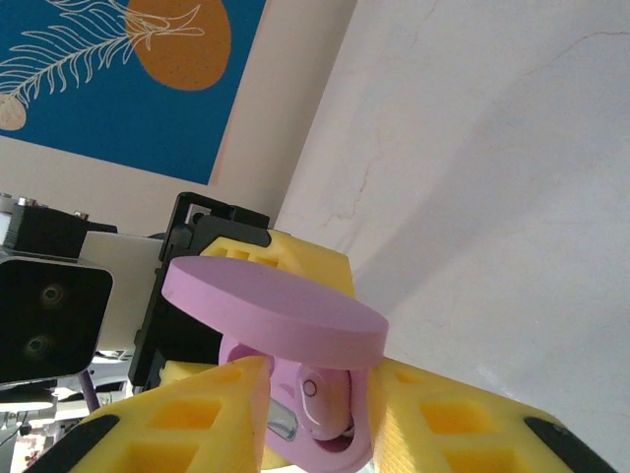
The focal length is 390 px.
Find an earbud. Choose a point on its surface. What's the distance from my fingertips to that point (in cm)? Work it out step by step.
Where the fingertips would meet: at (318, 374), depth ≈ 9.4 cm
Earbud: at (322, 393), depth ≈ 9.3 cm
Ahead = object depth - fingertip depth = 9.3 - 9.4 = -0.1 cm
Right of the fingertips ≈ 0.1 cm
Down from the fingertips ≈ 0.4 cm
Straight-line distance = √(ahead² + right² + down²) = √((-0.1)² + 0.1² + 0.4²) = 0.4 cm
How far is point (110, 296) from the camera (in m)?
0.161
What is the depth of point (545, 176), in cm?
34.6
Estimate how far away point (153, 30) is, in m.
0.572
